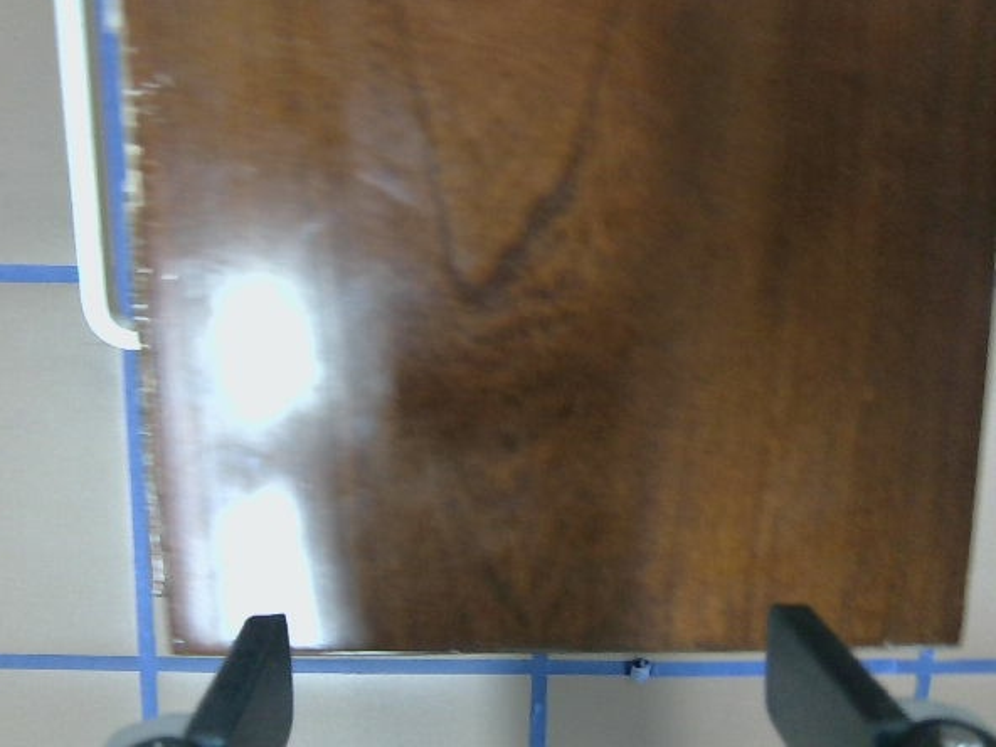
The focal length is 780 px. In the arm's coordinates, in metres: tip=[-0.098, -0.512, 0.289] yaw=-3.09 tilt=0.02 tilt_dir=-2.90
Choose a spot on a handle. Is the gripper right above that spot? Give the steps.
Handle: at (90, 190)
Going straight down, the gripper lands at: (498, 498)
Offset right in the image ≈ -0.144 m
Offset up in the image ≈ 0.104 m
Image right, in the arm's axes = (cos(yaw), sin(yaw)) = (cos(-3.09), sin(-3.09)) = (-0.999, -0.052)
Image up, in the arm's axes = (-sin(yaw), cos(yaw)) = (0.052, -0.999)
Move = offset right × image right + offset up × image up = -0.144 × (-0.999, -0.052) + 0.104 × (0.052, -0.999) = (0.149, -0.096) m
Target = tip + move = (-0.098, -0.512) + (0.149, -0.096) = (0.051, -0.608) m
Distance to move = √(0.149² + (-0.096)²) = 0.177 m
Lined up (within 0.02 m)? 0.177 ≥ 0.02, so no
